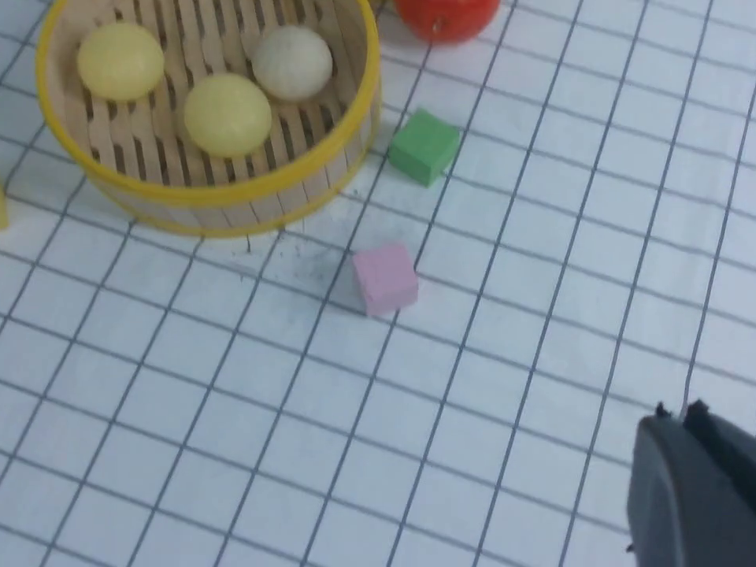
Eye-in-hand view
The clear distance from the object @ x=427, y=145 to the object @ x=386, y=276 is 0.061 m.
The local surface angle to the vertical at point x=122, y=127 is 87 deg.
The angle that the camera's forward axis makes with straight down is 20 deg.
